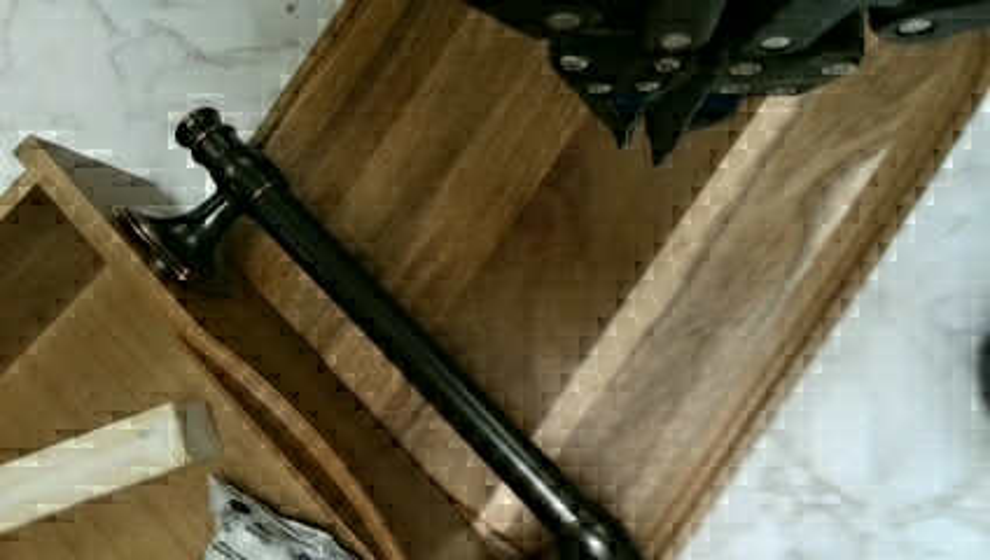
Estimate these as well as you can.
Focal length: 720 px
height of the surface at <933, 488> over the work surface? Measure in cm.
Its height is 0.0 cm.
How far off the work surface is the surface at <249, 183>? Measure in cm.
Its height is 8.5 cm.
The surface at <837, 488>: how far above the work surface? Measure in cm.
Its height is 0.0 cm.
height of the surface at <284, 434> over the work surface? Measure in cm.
It's 10.0 cm up.
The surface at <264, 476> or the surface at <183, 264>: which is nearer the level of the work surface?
It's the surface at <264, 476>.
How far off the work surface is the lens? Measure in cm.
The camera is at 39.1 cm.
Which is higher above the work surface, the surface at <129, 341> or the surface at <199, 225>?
It's the surface at <199, 225>.
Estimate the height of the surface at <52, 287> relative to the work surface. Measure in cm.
Its height is 5.3 cm.
